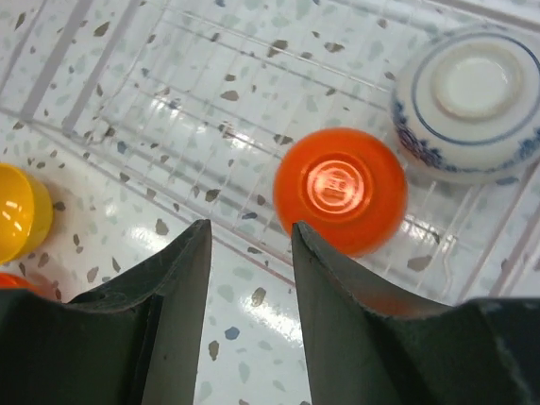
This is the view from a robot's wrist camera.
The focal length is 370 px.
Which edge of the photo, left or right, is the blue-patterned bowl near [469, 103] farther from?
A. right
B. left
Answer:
B
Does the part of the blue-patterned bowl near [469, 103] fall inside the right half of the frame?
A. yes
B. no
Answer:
A
